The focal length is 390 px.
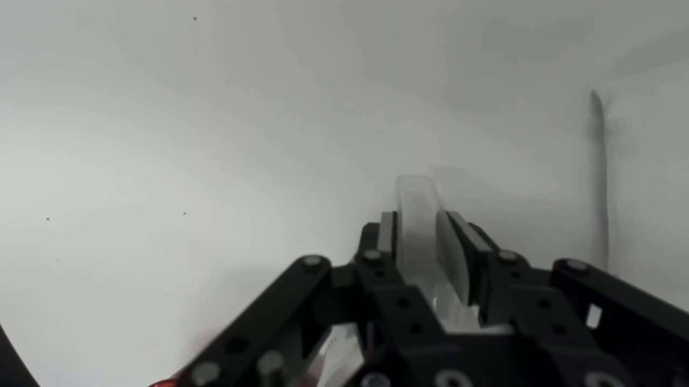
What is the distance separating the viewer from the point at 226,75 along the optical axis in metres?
0.211

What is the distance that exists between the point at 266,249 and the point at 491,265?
17.3 cm

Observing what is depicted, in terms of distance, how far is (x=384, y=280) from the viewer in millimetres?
116

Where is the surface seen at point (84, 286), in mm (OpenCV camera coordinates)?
(-216, 77, 329)

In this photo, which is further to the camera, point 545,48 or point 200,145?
point 200,145

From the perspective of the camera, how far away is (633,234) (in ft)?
0.637

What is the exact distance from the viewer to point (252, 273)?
280 millimetres

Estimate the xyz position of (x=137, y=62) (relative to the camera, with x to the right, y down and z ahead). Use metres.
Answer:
(-0.114, -0.073, 0.218)

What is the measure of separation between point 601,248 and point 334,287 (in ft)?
0.571

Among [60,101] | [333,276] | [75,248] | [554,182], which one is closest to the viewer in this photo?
[333,276]

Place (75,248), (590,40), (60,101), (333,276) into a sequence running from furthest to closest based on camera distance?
(75,248), (60,101), (590,40), (333,276)

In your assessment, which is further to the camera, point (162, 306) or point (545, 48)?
point (162, 306)

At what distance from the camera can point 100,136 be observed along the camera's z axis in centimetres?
24.9

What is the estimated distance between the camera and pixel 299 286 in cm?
11.1

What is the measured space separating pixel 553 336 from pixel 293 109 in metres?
0.164

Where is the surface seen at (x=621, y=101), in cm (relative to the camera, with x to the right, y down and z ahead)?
(11.7, -4.0, 16.7)

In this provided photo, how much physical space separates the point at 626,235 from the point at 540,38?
0.107m

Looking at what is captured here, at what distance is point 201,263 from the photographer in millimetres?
286

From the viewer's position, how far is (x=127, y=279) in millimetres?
312

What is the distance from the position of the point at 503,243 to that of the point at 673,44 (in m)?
0.119

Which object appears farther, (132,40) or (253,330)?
(132,40)

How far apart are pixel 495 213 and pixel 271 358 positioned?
0.545 feet

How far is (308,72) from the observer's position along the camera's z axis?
0.201m
